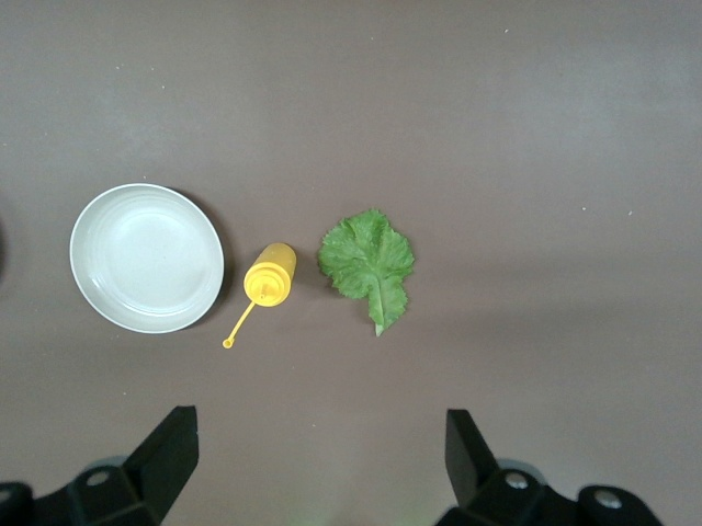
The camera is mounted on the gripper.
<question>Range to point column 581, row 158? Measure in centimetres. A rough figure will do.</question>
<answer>55</answer>
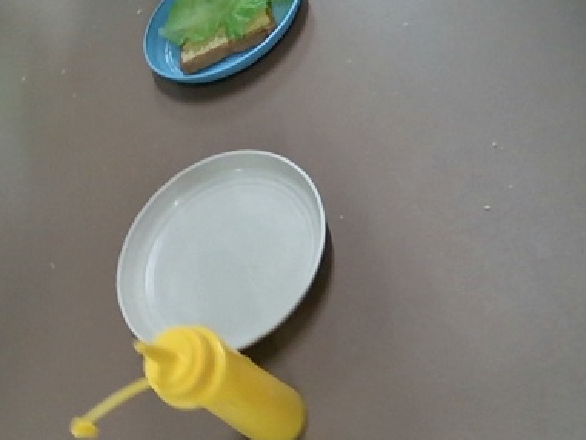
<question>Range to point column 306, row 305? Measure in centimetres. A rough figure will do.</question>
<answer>47</answer>
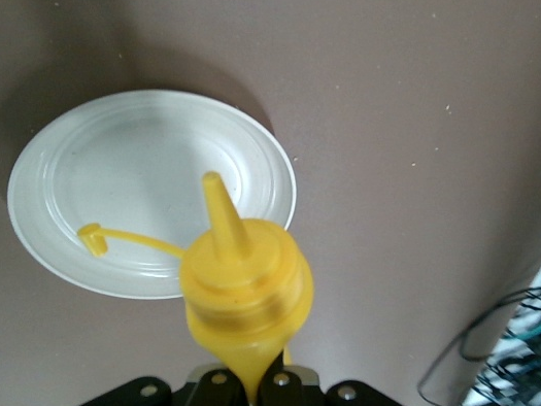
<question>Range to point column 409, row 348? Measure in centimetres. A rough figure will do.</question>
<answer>61</answer>
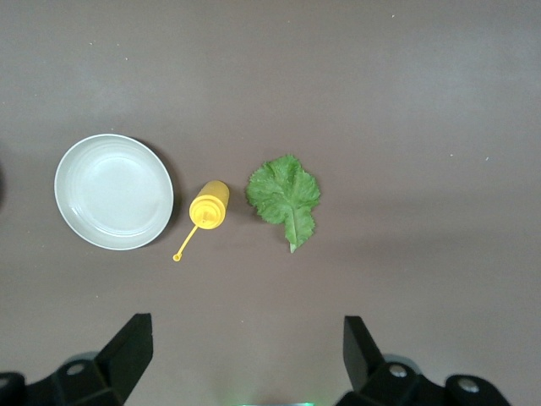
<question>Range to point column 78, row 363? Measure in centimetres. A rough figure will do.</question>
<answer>11</answer>
